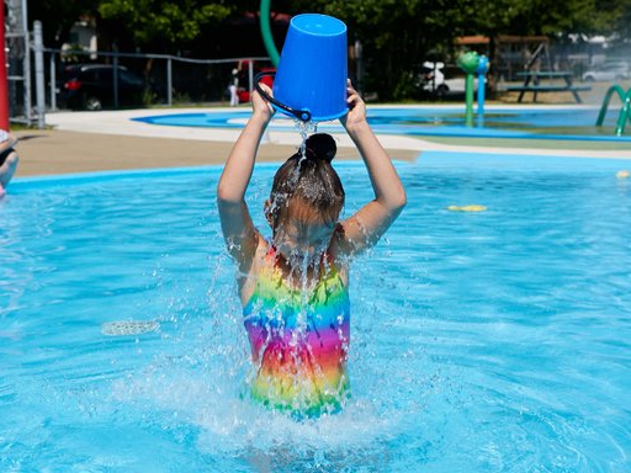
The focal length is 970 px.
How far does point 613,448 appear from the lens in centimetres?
356

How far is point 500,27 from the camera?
36.4 m

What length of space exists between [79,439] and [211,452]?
0.59 m

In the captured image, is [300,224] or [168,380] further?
[168,380]

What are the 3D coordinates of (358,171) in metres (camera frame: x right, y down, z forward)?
(0.51, -0.77, 11.58)

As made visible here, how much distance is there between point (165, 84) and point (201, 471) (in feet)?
106

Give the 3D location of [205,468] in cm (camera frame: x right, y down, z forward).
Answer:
(-37, 78, 326)

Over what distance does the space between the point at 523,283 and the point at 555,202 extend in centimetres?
342

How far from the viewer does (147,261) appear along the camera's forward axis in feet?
22.4

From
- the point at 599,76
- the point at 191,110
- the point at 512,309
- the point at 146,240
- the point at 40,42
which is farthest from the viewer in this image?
the point at 599,76

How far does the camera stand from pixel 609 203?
9351 millimetres

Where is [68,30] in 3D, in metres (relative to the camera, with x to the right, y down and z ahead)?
(-8.36, -6.99, 32.82)

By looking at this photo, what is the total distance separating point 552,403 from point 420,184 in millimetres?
6791

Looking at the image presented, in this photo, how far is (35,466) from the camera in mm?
3373

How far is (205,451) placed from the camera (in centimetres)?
337

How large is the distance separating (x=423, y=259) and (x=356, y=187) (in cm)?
336

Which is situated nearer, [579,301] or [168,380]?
[168,380]

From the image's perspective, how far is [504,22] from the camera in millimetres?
34517

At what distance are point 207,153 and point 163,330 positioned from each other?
330 inches

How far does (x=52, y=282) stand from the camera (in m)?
6.16

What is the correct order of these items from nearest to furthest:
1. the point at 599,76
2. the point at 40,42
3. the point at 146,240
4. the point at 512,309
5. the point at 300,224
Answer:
the point at 300,224 → the point at 512,309 → the point at 146,240 → the point at 40,42 → the point at 599,76

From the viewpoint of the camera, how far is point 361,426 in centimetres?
336

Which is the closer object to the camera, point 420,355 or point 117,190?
point 420,355
